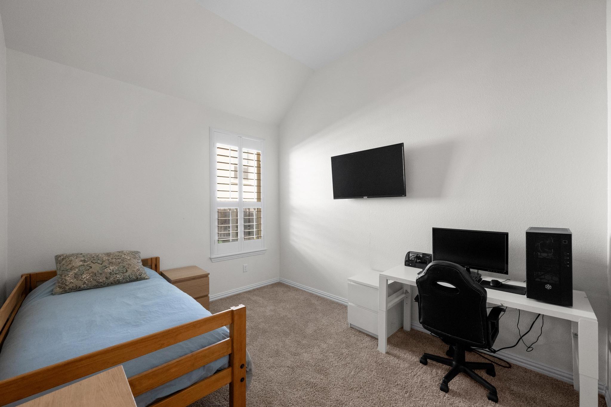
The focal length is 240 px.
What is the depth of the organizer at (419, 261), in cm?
242.5
